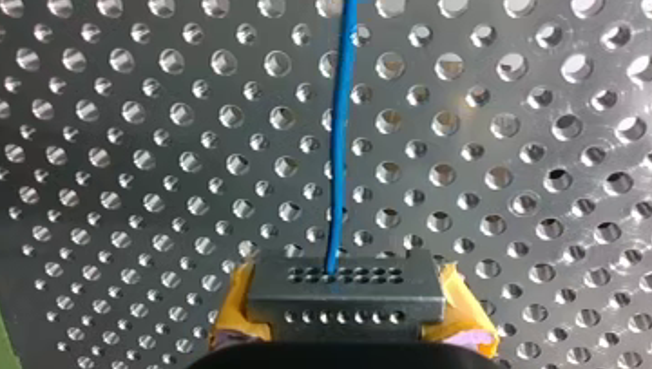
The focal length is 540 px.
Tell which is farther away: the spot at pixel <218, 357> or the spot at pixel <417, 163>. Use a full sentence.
Of the spot at pixel <218, 357> and the spot at pixel <417, 163>, the more distant from the viewpoint is the spot at pixel <417, 163>.
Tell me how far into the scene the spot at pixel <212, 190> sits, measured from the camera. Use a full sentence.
Measured from the camera, the spot at pixel <212, 190> is 226 mm away.
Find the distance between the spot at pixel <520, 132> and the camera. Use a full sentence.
The camera depth at the spot at pixel <520, 132> is 189 mm.
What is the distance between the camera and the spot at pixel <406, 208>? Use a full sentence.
From where the picture was taken, the spot at pixel <406, 208> is about 211 mm away.
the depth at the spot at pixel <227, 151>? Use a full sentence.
The z-distance from the camera to the spot at pixel <227, 151> is 216 mm.
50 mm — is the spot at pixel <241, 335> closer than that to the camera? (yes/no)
no
